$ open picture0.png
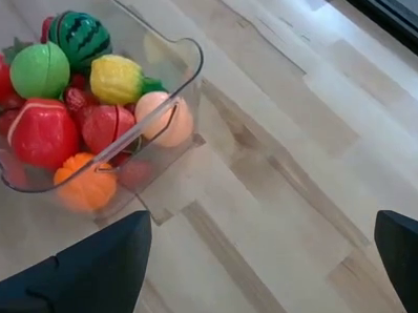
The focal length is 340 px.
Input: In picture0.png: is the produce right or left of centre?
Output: left
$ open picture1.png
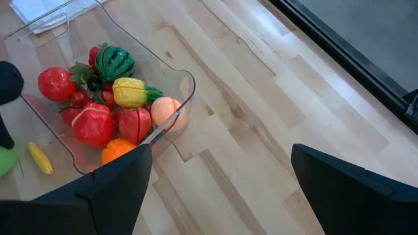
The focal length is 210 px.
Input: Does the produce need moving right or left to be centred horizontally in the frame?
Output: right
